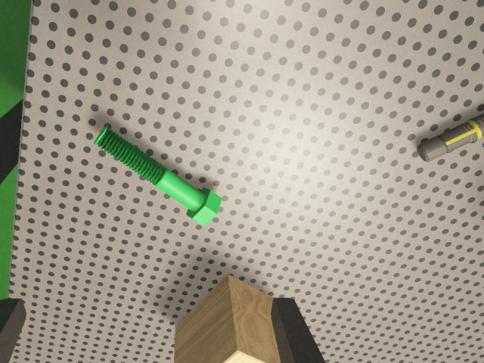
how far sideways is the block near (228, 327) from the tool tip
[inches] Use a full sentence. The left/right displacement of the block near (228, 327) relative to the tool tip is 1.4 inches right.
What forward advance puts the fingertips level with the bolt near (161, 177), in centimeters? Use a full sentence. The fingertips would draw even with the bolt near (161, 177) after a forward move of 9.4 centimeters.
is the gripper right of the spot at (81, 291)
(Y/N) Y
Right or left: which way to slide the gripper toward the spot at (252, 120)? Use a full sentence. In this image, the spot at (252, 120) sits on the gripper's right.
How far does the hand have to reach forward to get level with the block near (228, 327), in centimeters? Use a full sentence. The axial distance from the jaws to the block near (228, 327) is 6.8 centimeters.
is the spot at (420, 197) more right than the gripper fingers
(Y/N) Y
